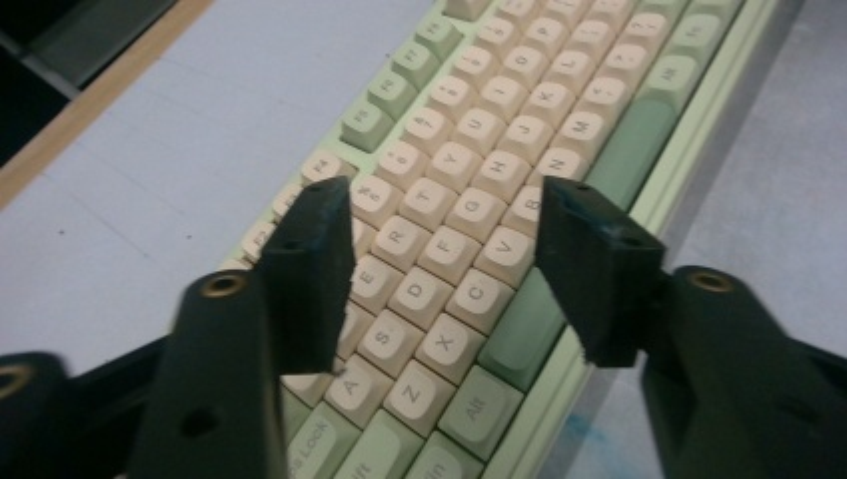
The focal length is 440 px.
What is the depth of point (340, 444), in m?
0.134
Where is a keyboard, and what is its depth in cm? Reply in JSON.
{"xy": [528, 90], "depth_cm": 18.2}
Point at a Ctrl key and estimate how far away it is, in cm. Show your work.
Position in the image: (474, 422)
Endpoints: (461, 444), (500, 381)
Apparent span = sqrt((500 - 461)^2 + (444 - 381)^2) = 74 px
True span: about 2.1 cm
Distance from the camera = focal length * true span / apparent span = 440 * 2.1 / 74 = 12.5 cm
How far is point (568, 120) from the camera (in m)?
0.166
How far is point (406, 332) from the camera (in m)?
0.144
